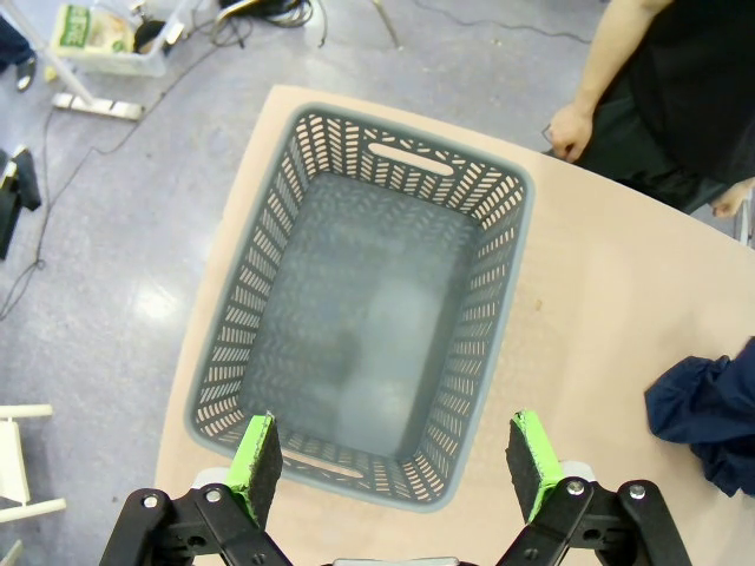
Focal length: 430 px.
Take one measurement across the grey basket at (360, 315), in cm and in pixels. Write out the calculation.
Real size ~ 22.5 cm
Opposite edges: (235, 266), (498, 350)
Apparent size = sqrt((498 - 235)**2 + (350 - 266)**2) = 276 px
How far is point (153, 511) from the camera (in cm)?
8.0
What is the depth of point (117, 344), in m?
1.257
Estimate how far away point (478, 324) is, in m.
0.388
